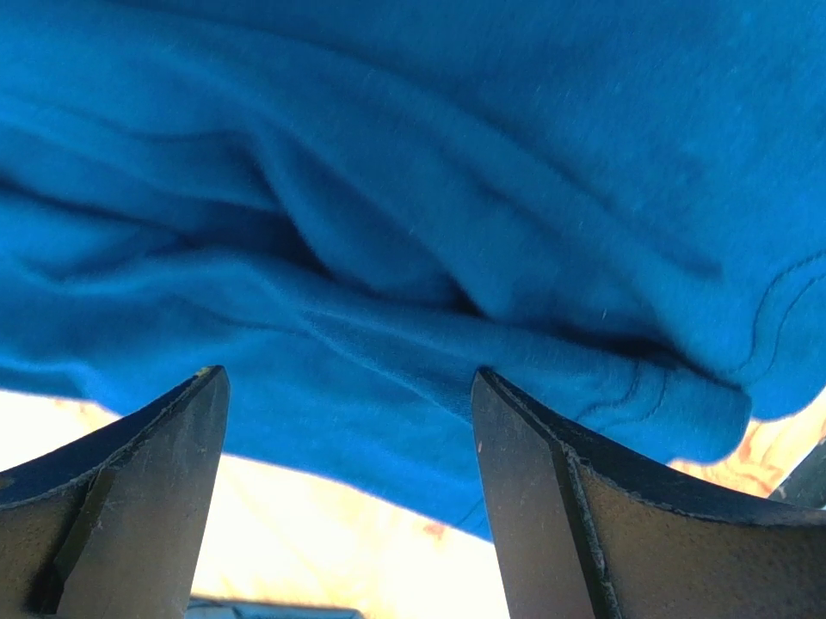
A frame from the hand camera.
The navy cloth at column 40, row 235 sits 3.9 in from the gripper's fingertips.
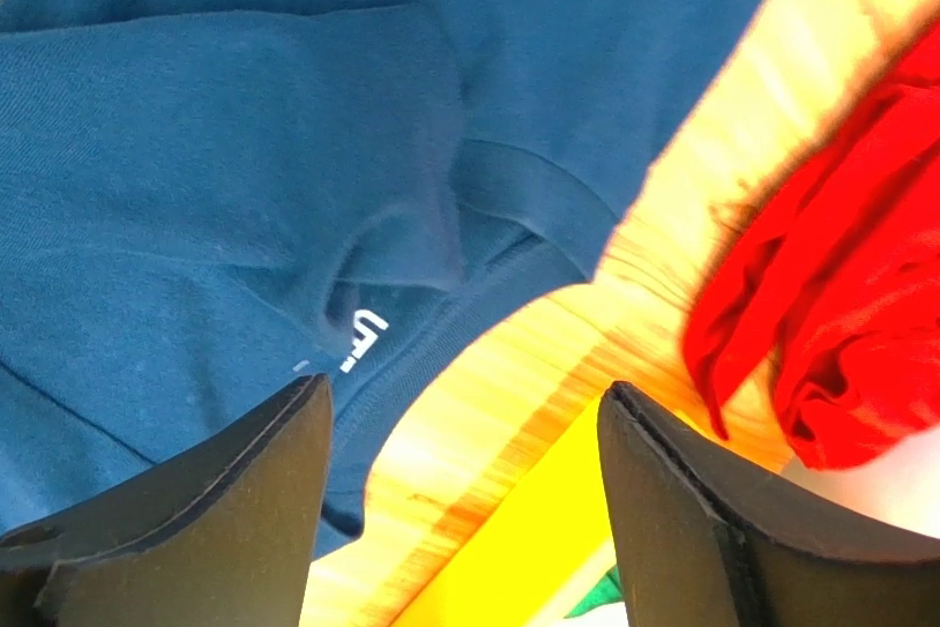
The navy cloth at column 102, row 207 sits 4.5 in from the gripper's fingertips.
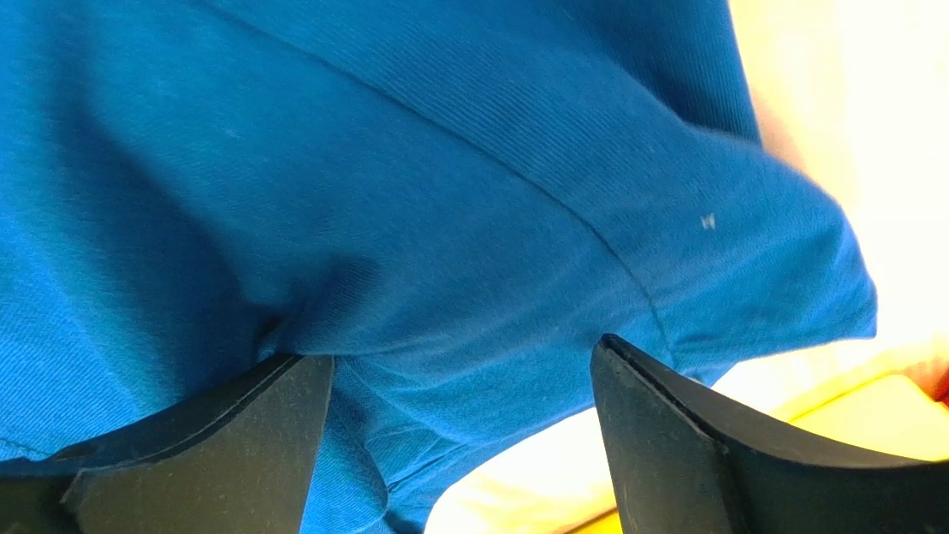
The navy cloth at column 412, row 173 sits 2.0 in from the gripper's fingertips.
